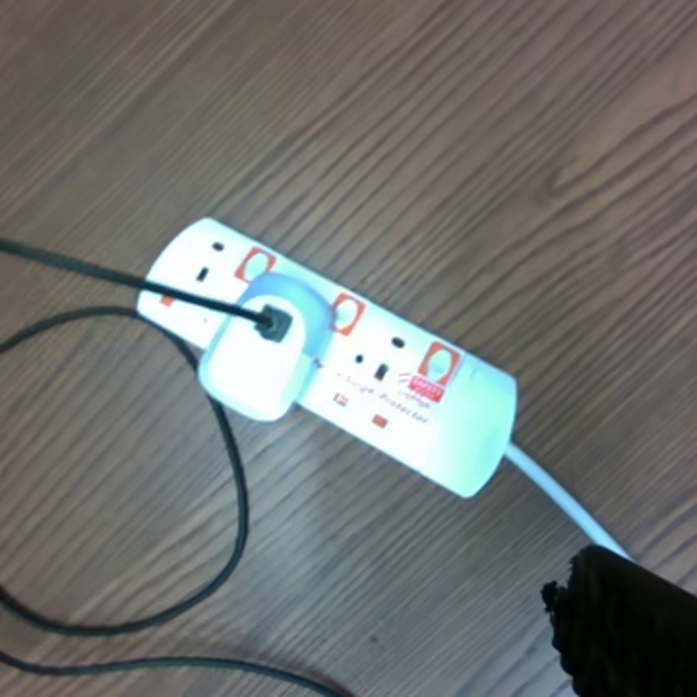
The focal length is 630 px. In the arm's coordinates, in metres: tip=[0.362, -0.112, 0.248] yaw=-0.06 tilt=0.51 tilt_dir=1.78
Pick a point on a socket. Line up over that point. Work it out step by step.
Socket: pixel (401, 388)
Spot straight below the gripper: (336, 440)
Offset right in the image ≈ 0.033 m
Offset up in the image ≈ 0.029 m
Image right, in the arm's axes = (cos(yaw), sin(yaw)) = (cos(-0.06), sin(-0.06)) = (0.998, -0.060)
Image up, in the arm's axes = (-sin(yaw), cos(yaw)) = (0.060, 0.998)
Move = offset right · image right + offset up · image up = 0.033 · (0.998, -0.060) + 0.029 · (0.060, 0.998) = (0.035, 0.027) m
New position = tip + move = (0.362, -0.112) + (0.035, 0.027) = (0.397, -0.085) m
Distance to move = √(0.035² + 0.027²) = 0.044 m
Lined up already (within 0.02 m)? 0.044 ≥ 0.02, so no
